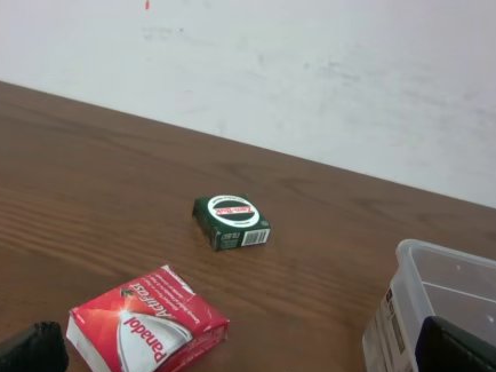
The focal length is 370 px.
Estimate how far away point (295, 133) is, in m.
0.60
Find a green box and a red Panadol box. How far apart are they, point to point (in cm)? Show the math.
Green box: at (233, 223), depth ≈ 37.5 cm
Red Panadol box: at (146, 326), depth ≈ 24.1 cm
Difference in the image plane ≈ 8.4 cm
Depth difference = 37.5 - 24.1 = 13.4 cm
Straight-line distance = sqrt(difference in the image plane^2 + depth difference^2) = sqrt(8.4^2 + 13.4^2) = 15.8 cm
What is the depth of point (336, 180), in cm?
58.0
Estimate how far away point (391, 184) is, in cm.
61.1
